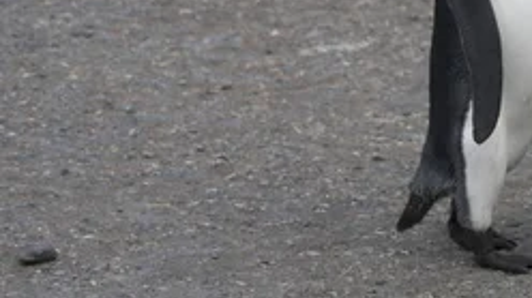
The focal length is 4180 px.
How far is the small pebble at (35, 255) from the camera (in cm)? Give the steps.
Endpoints: (17, 260), (58, 252)
True size ≈ 10.5 cm
Size in pixels = √((58 - 17)² + (260 - 252)²) = 42 px
Distance from the camera = focal length × true size / size in pixels = 4180 × 10.5 / 42 = 1045.0 cm
